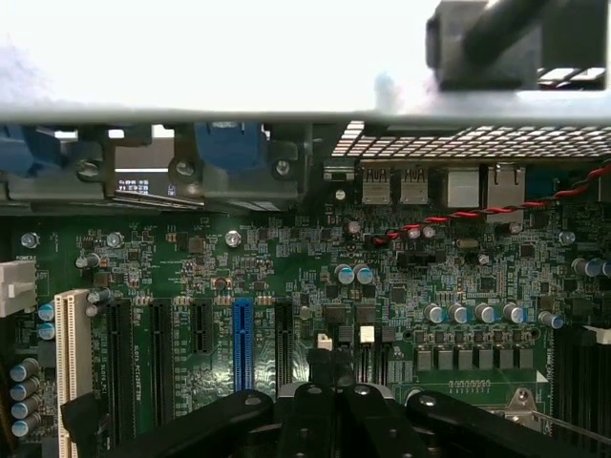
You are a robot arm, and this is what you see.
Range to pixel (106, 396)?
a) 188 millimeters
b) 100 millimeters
a
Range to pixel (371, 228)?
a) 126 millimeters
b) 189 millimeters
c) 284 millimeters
b
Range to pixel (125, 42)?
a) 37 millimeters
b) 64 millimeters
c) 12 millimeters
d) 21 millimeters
a
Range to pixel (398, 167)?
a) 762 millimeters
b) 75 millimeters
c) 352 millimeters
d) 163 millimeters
d
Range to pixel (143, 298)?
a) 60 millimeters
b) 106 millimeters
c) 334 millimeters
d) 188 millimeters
d
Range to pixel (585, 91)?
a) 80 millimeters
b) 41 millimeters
b
